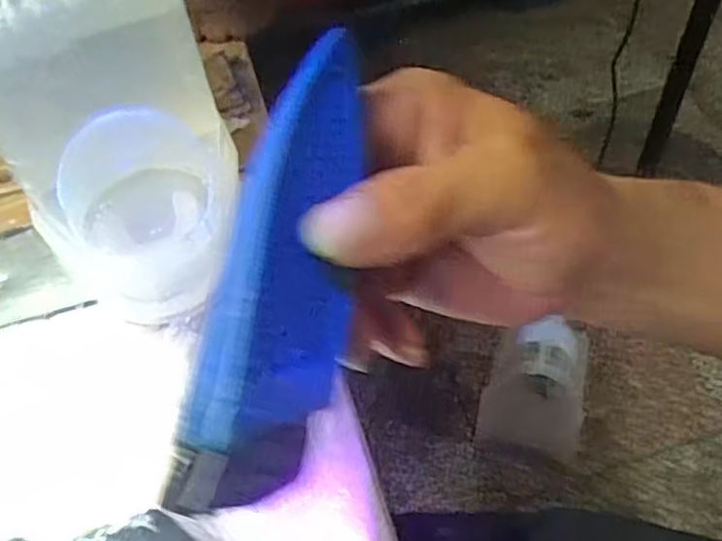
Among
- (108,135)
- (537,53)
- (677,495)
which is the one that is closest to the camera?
(108,135)

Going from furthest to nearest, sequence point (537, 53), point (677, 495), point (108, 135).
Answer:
point (537, 53) → point (677, 495) → point (108, 135)

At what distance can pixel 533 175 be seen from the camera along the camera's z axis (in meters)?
0.20

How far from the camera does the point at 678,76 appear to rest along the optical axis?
123.0 centimetres

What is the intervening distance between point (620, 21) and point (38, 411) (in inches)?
59.07

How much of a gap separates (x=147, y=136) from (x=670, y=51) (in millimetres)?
1451

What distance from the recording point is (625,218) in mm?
240

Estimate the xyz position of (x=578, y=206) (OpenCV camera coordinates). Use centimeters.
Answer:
(6.7, -2.0, 21.2)

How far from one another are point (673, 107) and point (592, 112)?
204 mm

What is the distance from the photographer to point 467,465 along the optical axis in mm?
1074

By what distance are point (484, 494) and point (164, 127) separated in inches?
33.44

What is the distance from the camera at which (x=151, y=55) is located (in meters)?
0.40

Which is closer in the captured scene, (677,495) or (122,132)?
(122,132)

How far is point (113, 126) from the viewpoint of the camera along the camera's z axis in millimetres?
390

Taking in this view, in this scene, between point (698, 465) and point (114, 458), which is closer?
point (114, 458)

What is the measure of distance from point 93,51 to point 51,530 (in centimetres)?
26.8

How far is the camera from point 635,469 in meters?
1.04

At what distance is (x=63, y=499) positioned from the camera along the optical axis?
391mm

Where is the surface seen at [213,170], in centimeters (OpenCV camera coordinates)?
(-9.5, -6.5, 43.9)

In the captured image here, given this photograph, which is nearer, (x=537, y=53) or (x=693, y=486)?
(x=693, y=486)

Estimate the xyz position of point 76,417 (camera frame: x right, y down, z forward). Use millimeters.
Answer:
(-172, 89, 413)

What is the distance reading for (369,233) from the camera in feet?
0.60

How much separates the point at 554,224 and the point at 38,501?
33.8 cm
